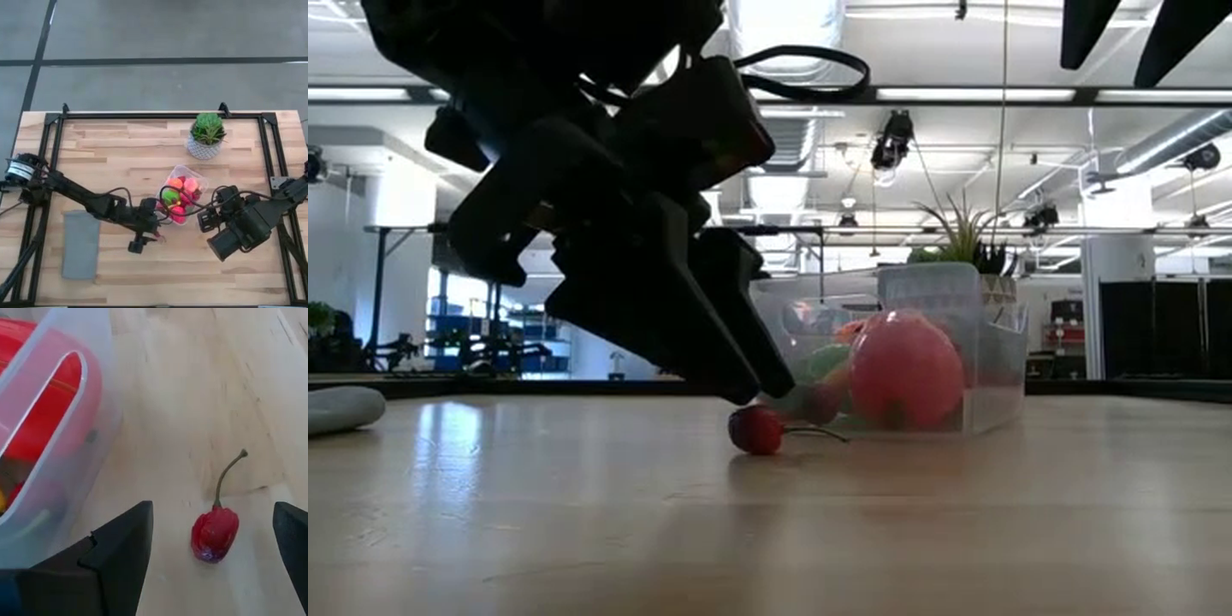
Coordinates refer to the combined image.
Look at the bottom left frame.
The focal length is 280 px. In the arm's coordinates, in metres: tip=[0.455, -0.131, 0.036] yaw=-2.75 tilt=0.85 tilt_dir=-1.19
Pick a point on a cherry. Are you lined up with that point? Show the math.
Cherry: at (214, 532)
Spot straight below the gripper: (213, 518)
Gap right in the image ≈ 0.001 m
Gap up in the image ≈ -0.006 m
Image right, in the arm's axes = (cos(yaw), sin(yaw)) = (cos(-2.75), sin(-2.75)) = (-0.924, -0.382)
Image up, in the arm's axes = (-sin(yaw), cos(yaw)) = (0.382, -0.924)
Move = gap right · image right + gap up · image up = 0.001 · (-0.924, -0.382) + (-0.006) · (0.382, -0.924) = (-0.003, 0.005) m
Goal = tip + move = (0.455, -0.131) + (-0.003, 0.005) = (0.452, -0.126) m
Distance to move = √((-0.003)² + 0.005²) = 0.006 m
Lined up (within 0.02 m)? 0.006 < 0.02, so yes
